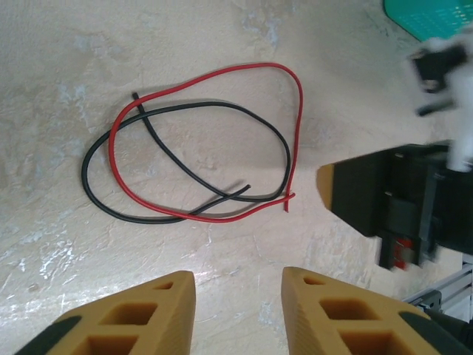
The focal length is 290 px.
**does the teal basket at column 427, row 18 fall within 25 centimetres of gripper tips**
No.

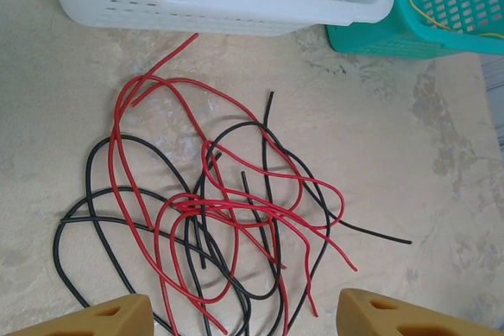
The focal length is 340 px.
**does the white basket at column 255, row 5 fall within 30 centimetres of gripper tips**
Yes.

